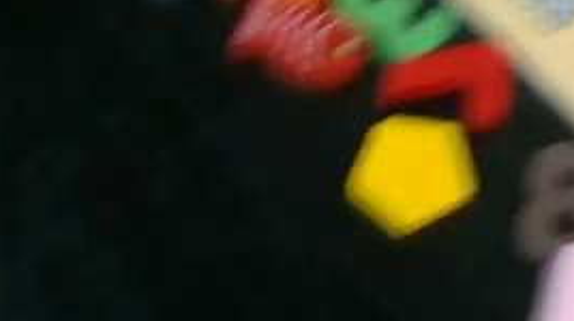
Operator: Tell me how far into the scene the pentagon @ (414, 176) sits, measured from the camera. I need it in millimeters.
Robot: 399 mm
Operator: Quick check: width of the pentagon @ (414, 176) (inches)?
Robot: 1.7 in
